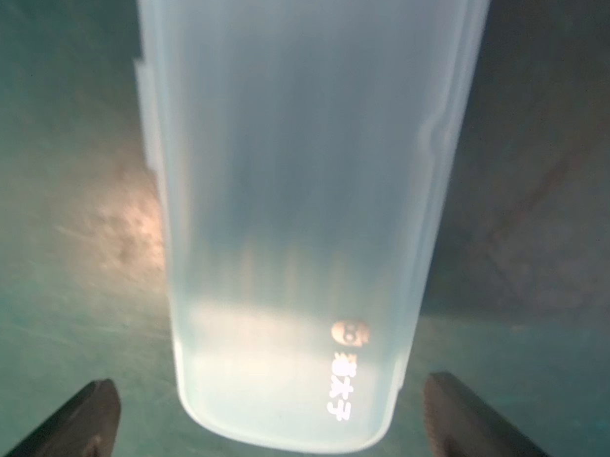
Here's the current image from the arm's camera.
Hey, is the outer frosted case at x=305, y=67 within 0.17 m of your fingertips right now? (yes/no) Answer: Yes
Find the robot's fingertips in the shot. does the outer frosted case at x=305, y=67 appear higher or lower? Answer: Higher
